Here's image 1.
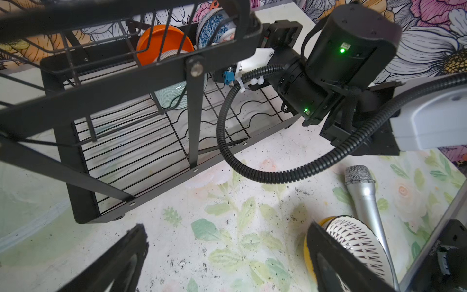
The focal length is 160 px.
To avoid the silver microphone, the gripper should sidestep left.
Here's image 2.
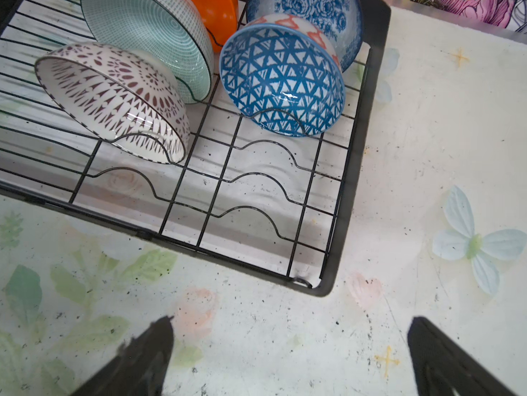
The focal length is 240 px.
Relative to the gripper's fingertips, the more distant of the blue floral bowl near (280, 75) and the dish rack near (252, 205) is the blue floral bowl.
